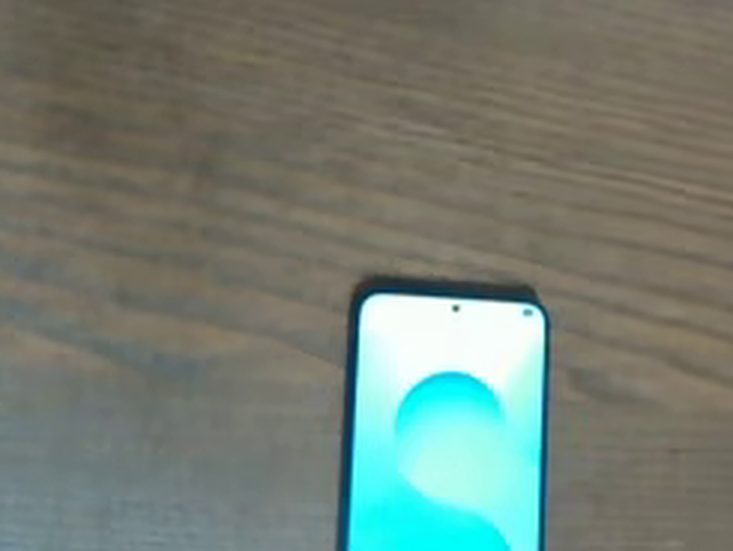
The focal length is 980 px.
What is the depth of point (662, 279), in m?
0.392
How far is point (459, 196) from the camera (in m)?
0.367
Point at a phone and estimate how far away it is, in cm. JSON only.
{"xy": [447, 369], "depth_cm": 34.9}
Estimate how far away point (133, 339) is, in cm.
32.2
